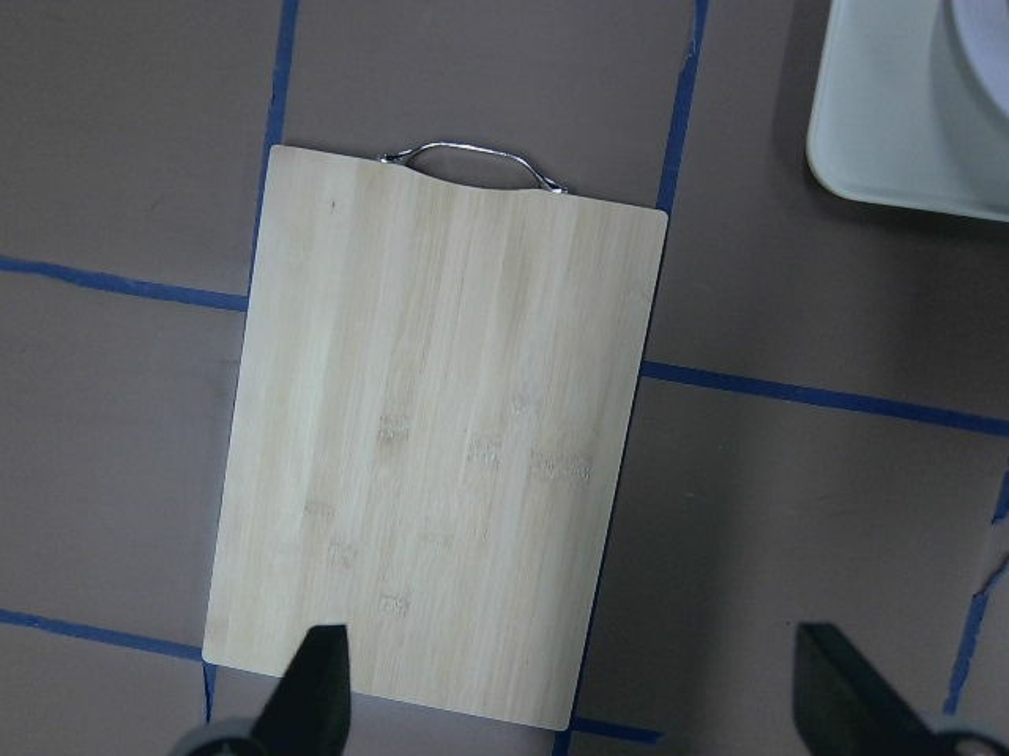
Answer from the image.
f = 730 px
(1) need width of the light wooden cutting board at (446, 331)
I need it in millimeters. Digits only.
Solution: 244
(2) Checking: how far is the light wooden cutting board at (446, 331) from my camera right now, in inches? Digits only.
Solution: 17.7
